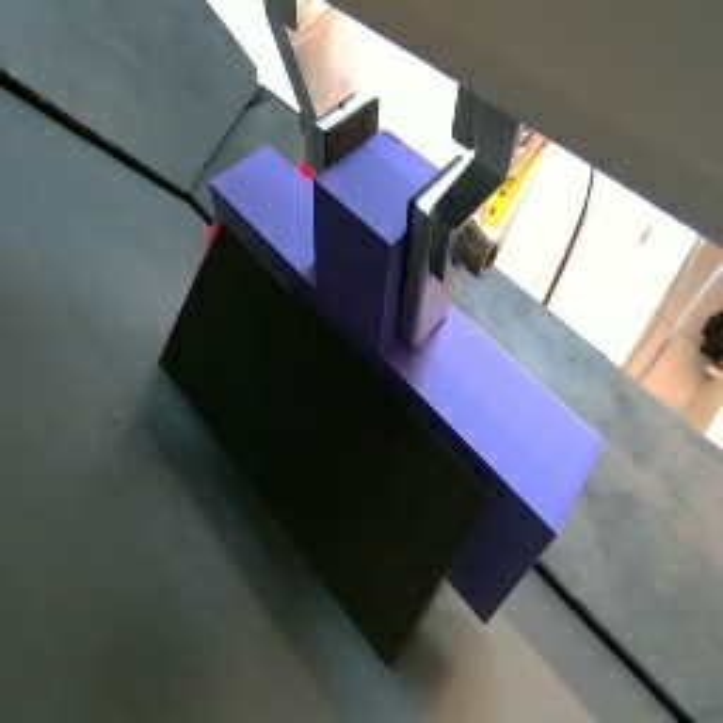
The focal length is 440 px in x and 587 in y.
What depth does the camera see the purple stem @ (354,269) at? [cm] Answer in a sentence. I'd estimate 12.9cm.
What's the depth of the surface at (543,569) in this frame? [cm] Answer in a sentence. That's 32.1cm.
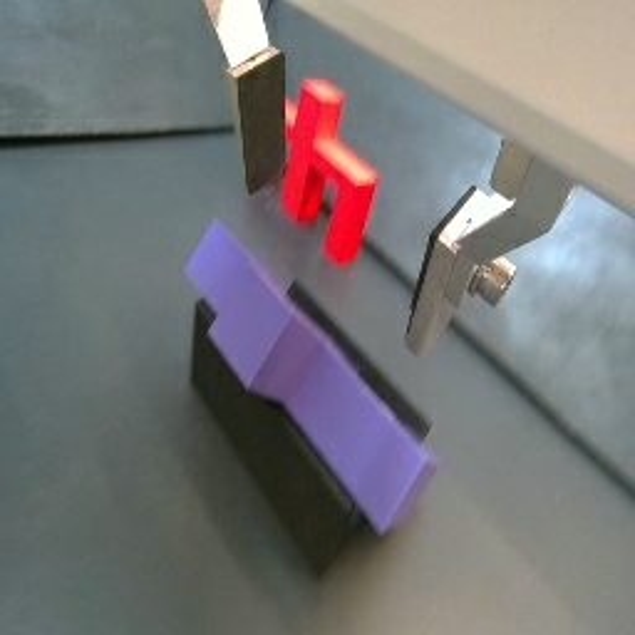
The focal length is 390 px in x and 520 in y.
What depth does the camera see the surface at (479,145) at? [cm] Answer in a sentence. I'd estimate 39.9cm.
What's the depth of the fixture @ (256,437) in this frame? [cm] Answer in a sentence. That's 20.4cm.
